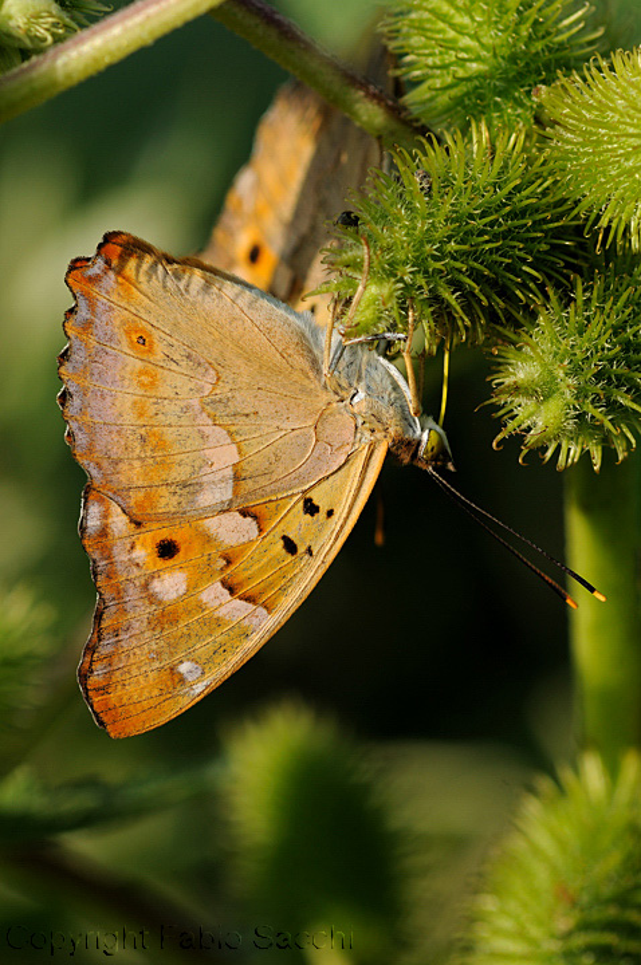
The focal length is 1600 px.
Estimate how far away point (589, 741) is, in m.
0.13
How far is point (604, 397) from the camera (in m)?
0.11
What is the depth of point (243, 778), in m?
0.14
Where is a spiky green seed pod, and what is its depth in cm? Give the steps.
Position in the image: (313, 832)
Edges: (264, 715), (369, 961)
Apparent size = √((369 - 264)² + (961 - 715)²) = 267 px
Physical size ≈ 2.4 cm
Distance from the camera = focal length · physical size / apparent size = 1600 · 2.4 / 267 = 14.4 cm
